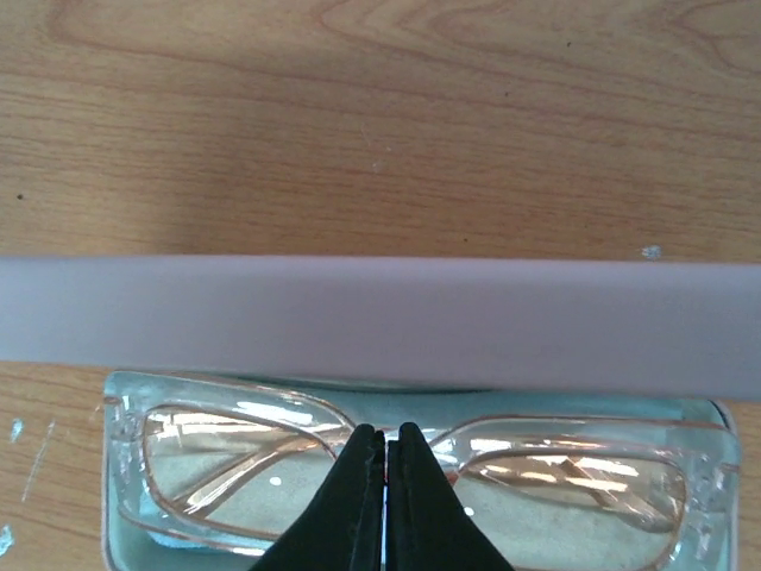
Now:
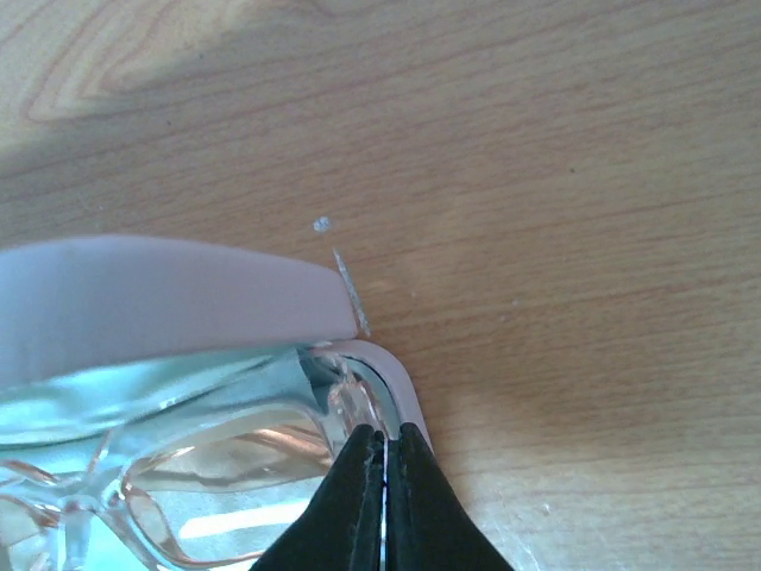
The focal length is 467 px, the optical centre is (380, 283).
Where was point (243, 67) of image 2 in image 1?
[613, 73]
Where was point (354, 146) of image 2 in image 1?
[710, 193]
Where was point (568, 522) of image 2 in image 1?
out of view
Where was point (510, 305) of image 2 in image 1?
out of view
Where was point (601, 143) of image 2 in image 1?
out of view
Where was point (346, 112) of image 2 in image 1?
[712, 158]
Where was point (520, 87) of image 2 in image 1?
out of view
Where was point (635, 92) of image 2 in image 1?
out of view
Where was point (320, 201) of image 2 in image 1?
[656, 230]
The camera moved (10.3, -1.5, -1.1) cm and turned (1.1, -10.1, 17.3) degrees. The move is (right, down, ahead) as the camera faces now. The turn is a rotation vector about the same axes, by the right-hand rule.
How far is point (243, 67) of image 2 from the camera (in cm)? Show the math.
In image 1: (613, 73)
Lens distortion: small
With the camera's turn undone = (613, 73) rotated by (-1.1, 10.1, -17.3) degrees = (640, -14)
Parallax in x = 640 − 243 = 397 px
Pixels from centre = 640 − 380 = 260 px
Depth = (focal length × move right − pixels from centre × move ahead) ÷ parallax = (467 × 10.3 − 260 × (-1.1)) ÷ 397 = (4810.1 − (-286)) ÷ 397 = 5096.1 ÷ 397 = 12.8 cm
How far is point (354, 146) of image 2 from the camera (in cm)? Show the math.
In image 1: (710, 193)
Lens distortion: small
With the camera's turn undone = (710, 193) rotated by (-1.1, 10.1, -17.3) degrees = (799, 68)
Parallax in x = 799 − 354 = 445 px
Pixels from centre = 799 − 380 = 419 px
Depth = (focal length × move right − pixels from centre × move ahead) ÷ parallax = (467 × 10.3 − 419 × (-1.1)) ÷ 445 = (4810.1 − (-460.9)) ÷ 445 = 5271 ÷ 445 = 11.8 cm
